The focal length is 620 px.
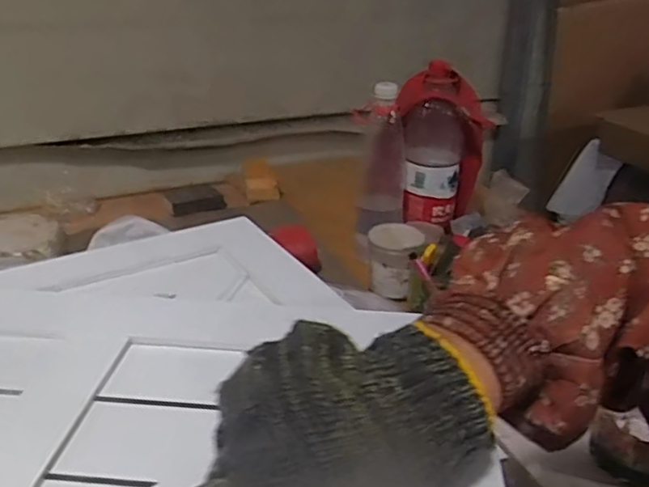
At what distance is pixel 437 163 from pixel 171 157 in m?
0.578

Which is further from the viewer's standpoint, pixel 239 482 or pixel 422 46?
pixel 422 46

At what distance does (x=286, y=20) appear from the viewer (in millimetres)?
1415

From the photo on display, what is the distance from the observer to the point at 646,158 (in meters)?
1.418

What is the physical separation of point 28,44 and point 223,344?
1039 millimetres

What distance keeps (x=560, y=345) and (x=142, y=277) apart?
296 millimetres

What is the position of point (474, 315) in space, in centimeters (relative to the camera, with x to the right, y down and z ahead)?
(6.3, 3.0, 26.2)

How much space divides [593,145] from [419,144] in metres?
0.824

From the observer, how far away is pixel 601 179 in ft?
5.454

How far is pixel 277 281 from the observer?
1.432 feet

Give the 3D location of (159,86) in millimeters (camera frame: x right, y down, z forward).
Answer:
(-328, -312, 1239)

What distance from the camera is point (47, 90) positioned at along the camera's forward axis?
118.6 cm

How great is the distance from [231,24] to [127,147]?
367 mm

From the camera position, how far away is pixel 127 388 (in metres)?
0.313

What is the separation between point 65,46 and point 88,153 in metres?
0.206

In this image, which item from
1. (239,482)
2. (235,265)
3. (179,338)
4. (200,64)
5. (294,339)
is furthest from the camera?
(200,64)

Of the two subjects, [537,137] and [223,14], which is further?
[537,137]

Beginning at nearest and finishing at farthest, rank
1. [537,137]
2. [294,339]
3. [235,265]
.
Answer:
[294,339]
[235,265]
[537,137]

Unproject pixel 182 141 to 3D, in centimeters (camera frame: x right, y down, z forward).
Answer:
(-29.7, -21.2, 130.6)

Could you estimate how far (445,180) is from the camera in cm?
100.0

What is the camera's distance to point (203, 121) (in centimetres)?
128.8

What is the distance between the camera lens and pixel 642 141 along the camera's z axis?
139.4cm

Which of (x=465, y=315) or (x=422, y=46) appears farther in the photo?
(x=422, y=46)
